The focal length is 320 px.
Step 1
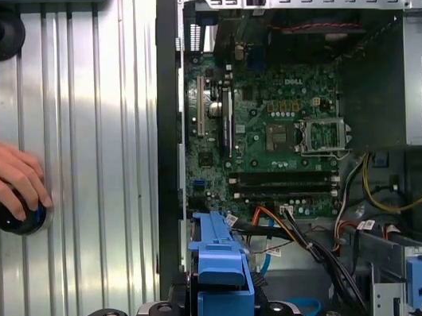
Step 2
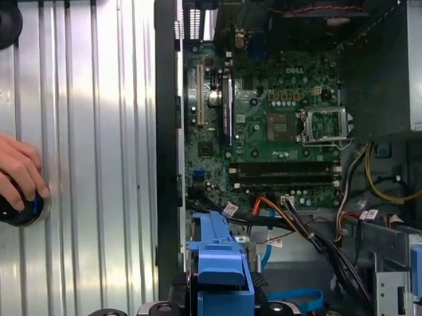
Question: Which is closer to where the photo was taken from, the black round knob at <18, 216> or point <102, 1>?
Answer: The black round knob at <18, 216>

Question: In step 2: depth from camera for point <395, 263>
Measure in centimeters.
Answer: 34.3 centimeters

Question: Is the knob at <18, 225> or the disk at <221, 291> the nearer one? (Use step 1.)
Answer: The disk

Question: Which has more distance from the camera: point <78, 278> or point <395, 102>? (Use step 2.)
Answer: Point <78, 278>

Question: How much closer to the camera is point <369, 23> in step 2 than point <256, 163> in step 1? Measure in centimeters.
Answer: 7.4 centimeters

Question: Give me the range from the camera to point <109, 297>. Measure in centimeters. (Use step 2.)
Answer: 45.8 centimeters

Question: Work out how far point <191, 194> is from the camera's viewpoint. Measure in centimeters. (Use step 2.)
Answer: 44.2 centimeters

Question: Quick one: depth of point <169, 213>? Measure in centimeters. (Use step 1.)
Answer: 30.4 centimeters

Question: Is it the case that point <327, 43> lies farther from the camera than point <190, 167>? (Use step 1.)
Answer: No

